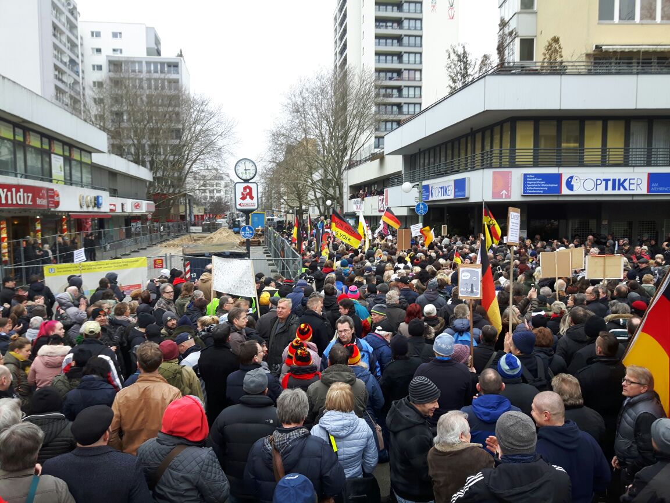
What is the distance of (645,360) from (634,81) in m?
24.4

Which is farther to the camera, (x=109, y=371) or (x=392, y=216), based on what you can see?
(x=392, y=216)

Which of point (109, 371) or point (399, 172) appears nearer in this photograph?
point (109, 371)

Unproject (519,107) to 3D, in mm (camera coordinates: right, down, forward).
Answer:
(8694, -6777, 24203)

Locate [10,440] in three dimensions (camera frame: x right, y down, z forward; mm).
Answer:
(-1887, 1098, 2992)

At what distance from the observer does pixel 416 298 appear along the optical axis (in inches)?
371

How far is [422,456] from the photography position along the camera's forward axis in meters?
4.00

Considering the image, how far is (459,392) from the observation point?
4965mm

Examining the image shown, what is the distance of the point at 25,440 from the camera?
302 centimetres

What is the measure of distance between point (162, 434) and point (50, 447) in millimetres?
872

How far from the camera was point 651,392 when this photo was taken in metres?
4.33

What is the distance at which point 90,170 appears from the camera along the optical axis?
38781 mm

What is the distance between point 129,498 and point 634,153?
28611 mm

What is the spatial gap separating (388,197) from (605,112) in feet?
66.6

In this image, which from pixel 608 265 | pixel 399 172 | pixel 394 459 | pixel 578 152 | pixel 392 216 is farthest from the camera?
pixel 399 172

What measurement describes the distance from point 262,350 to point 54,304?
32.7 ft

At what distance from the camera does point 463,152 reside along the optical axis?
31.8 metres

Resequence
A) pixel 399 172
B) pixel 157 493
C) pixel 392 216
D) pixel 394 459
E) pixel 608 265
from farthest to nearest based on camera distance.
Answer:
pixel 399 172 > pixel 392 216 > pixel 608 265 > pixel 394 459 > pixel 157 493

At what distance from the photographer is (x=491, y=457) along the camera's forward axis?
3471 mm

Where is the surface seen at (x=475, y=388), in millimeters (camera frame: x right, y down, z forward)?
(1455, 1419, 5324)

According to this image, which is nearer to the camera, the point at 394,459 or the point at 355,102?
the point at 394,459

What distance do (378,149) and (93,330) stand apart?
2560 inches

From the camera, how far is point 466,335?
6.75m
